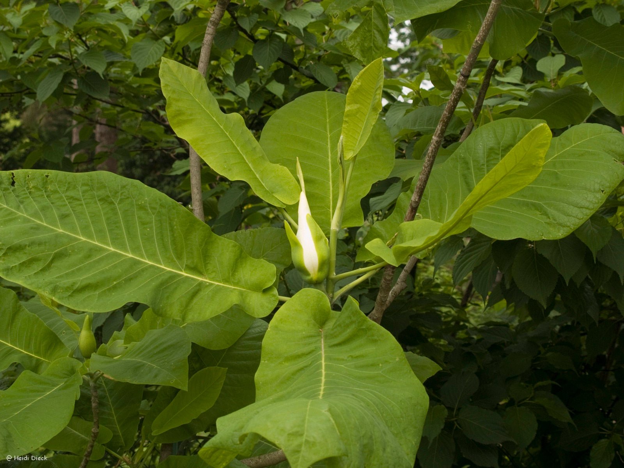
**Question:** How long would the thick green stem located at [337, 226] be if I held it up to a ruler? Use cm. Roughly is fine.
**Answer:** 19 cm.

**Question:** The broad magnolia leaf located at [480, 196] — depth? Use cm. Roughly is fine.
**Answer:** 90 cm.

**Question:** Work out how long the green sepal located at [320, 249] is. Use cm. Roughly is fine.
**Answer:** 8 cm.

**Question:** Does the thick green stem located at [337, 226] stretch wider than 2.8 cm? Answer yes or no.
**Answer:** No.

